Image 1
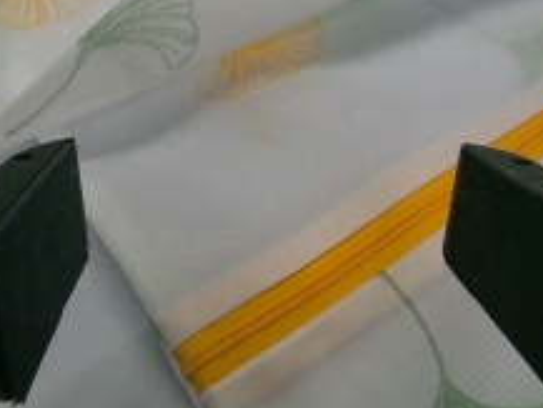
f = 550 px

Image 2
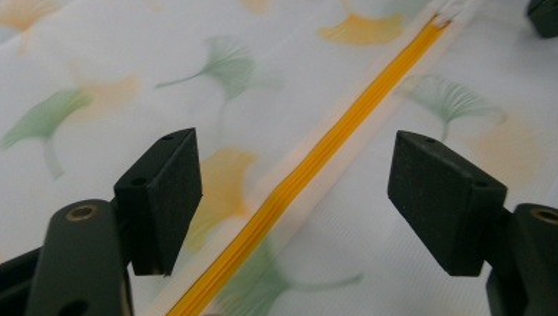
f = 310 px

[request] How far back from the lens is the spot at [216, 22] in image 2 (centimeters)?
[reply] 22.8
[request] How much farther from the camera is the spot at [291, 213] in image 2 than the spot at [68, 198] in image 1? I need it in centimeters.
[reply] 5.3
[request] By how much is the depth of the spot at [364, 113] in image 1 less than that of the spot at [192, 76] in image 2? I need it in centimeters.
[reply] 3.0
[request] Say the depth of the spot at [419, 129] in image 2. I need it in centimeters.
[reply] 16.9
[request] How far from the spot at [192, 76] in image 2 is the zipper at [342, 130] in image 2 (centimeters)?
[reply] 10.4
